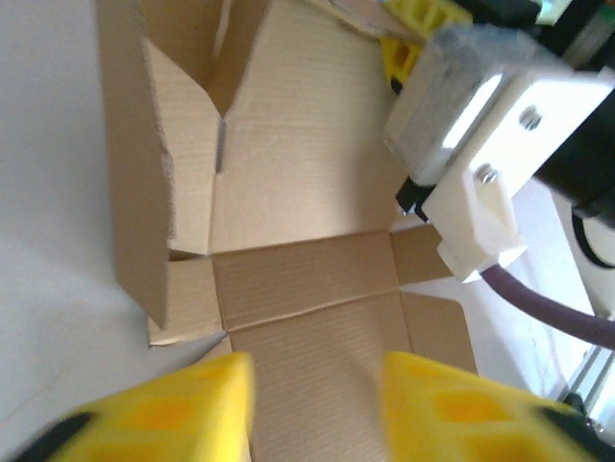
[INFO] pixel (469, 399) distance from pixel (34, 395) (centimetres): 19
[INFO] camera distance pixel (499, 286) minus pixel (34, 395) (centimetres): -6
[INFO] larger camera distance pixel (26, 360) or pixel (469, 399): pixel (26, 360)
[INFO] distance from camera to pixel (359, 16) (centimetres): 17
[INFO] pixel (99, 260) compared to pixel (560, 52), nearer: pixel (560, 52)
